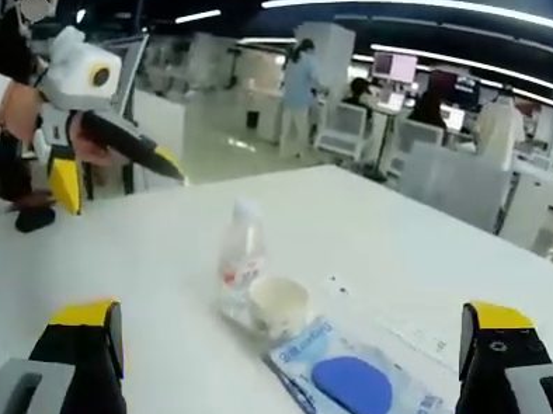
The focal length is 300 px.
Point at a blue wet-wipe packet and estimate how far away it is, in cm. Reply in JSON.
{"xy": [344, 382], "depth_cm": 28.8}
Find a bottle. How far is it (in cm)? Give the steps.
Location: (242, 258)
Edge pixels: (219, 258), (263, 267)
Span in the image = sqrt((263 - 219)^2 + (267 - 258)^2) = 45 px
True span ≈ 5.7 cm
Distance from the camera = focal length * true span / span in the image = 300 * 5.7 / 45 = 38.0 cm
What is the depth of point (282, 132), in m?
3.966
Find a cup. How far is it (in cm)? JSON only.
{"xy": [278, 301], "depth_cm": 33.9}
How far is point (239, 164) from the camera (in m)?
3.495
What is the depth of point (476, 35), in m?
4.167
